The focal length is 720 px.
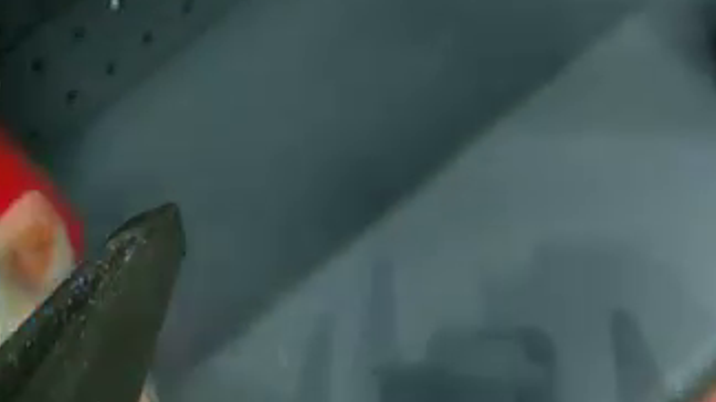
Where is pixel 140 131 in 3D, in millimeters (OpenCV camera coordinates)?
(-104, -32, 360)

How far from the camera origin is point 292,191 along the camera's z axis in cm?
31.6

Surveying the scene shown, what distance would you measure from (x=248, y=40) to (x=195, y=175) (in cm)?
7.6

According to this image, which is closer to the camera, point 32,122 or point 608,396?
point 608,396

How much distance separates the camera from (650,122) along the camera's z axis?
27.9cm

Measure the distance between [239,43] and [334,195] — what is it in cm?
10.7

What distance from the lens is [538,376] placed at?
9.55 inches

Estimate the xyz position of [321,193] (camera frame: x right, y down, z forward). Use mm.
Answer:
(-15, -3, 311)

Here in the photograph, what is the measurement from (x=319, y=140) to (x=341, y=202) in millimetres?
35

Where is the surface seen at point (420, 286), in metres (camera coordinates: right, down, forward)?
(0.025, 0.033, 0.274)

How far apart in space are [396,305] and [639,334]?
8.9cm

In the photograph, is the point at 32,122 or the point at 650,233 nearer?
the point at 650,233

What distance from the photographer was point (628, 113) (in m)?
0.284

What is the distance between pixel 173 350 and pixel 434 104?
150mm

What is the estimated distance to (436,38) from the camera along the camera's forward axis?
0.334 meters

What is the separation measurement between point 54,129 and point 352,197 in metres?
0.159

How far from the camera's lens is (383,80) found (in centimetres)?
33.1

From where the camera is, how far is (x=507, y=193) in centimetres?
28.3

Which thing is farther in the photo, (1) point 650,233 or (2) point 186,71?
(2) point 186,71

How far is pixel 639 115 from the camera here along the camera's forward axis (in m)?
0.282

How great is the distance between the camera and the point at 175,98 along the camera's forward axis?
14.34 inches
